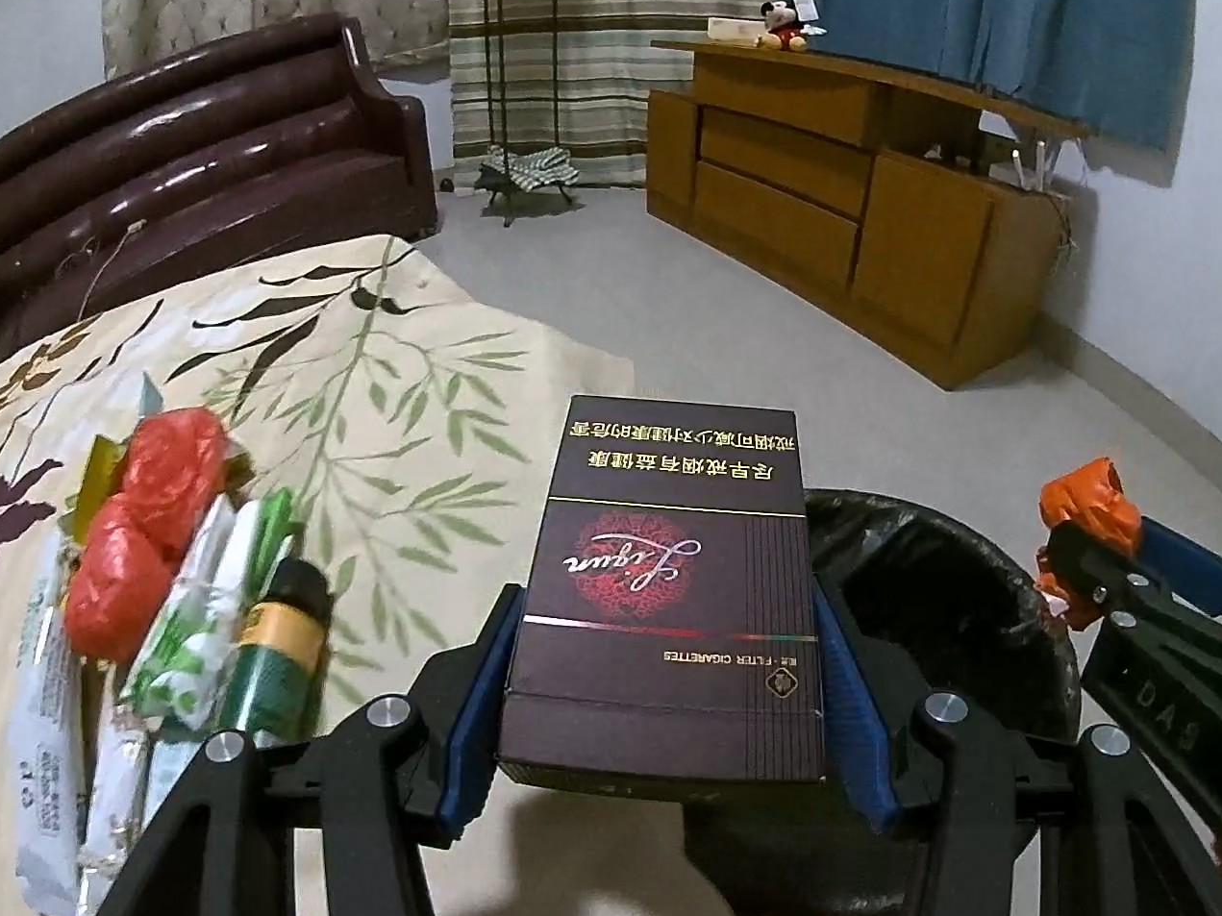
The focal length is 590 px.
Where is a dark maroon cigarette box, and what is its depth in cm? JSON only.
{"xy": [664, 659], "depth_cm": 9.6}
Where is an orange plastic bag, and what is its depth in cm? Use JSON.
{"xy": [1086, 499], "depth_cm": 15.2}
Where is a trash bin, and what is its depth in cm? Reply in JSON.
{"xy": [921, 581], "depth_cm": 33.0}
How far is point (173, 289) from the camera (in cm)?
38.0
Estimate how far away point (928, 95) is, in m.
1.120
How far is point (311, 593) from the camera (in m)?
0.143
